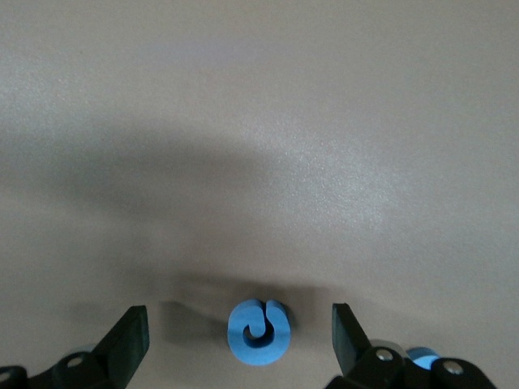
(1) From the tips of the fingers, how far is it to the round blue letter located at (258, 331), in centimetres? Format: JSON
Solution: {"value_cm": 1.5}
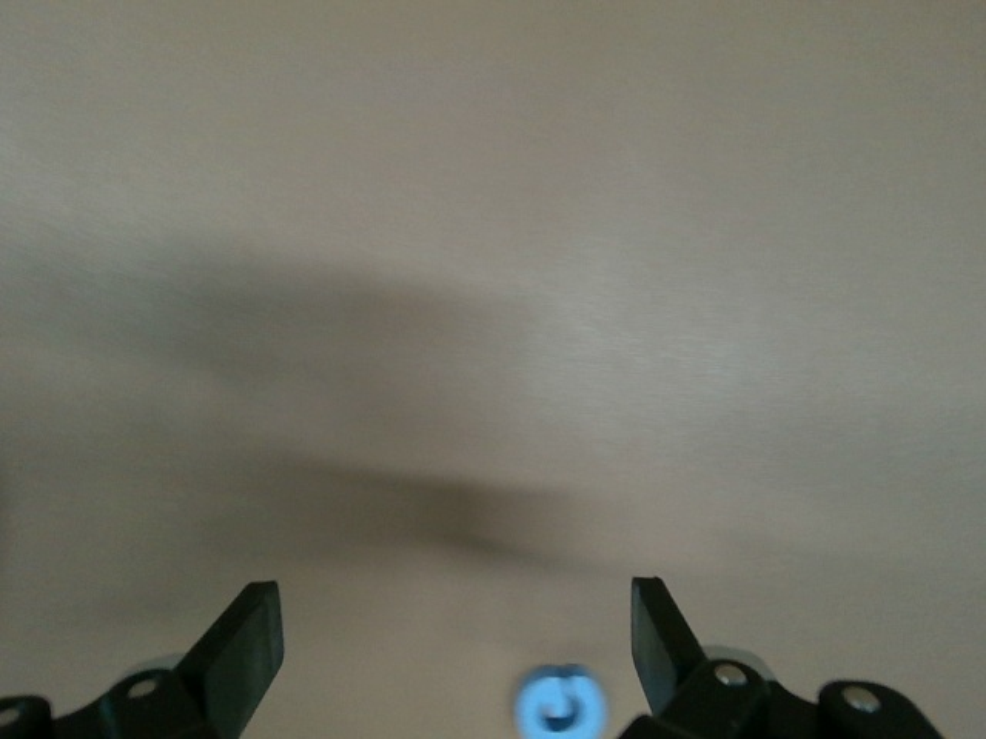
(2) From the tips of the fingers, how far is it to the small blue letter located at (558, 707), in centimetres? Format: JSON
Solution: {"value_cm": 9.4}
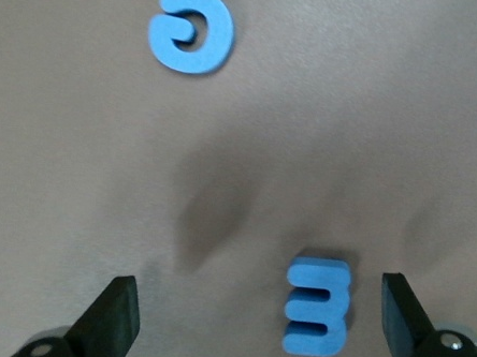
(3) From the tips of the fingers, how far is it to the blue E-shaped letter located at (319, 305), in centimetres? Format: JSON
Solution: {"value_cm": 2.5}
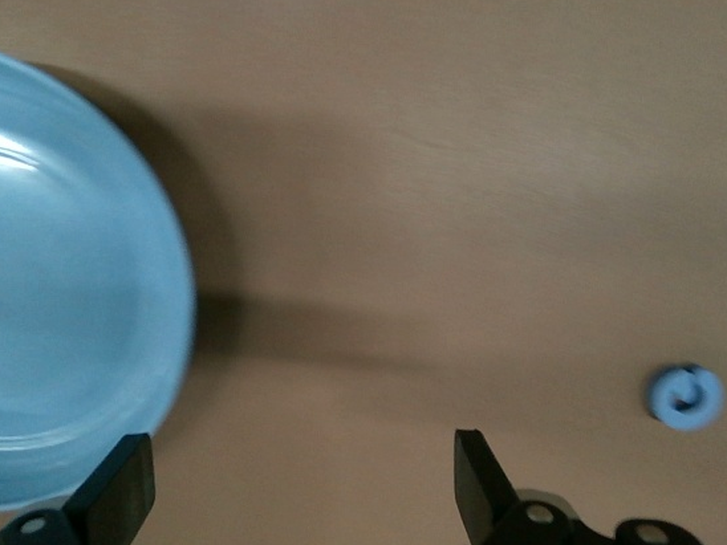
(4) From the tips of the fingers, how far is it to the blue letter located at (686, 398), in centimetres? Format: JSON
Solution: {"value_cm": 19.6}
